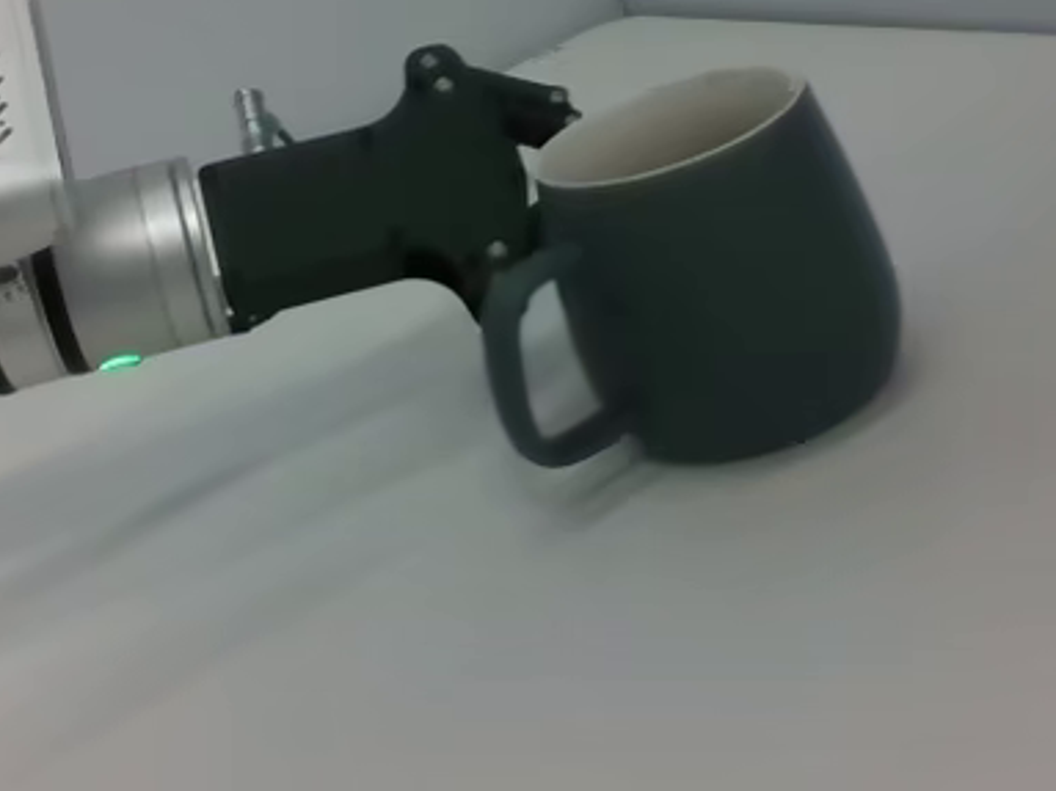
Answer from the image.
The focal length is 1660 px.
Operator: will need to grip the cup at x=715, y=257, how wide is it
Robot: Roughly 10.9 cm.
